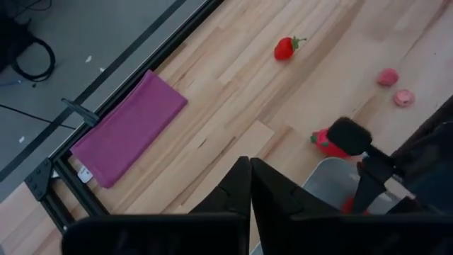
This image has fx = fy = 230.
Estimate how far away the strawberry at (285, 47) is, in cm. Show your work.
Real size: about 5.2 cm
Edges: (276, 58), (295, 37)
Size in pixels = sqrt((295 - 276)^2 + (58 - 37)^2) = 28 px
Distance from the camera = focal length * real size / size in pixels = 230 * 5.2 / 28 = 42.7 cm
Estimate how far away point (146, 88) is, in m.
0.47
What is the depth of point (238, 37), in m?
0.50
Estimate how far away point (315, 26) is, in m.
0.47
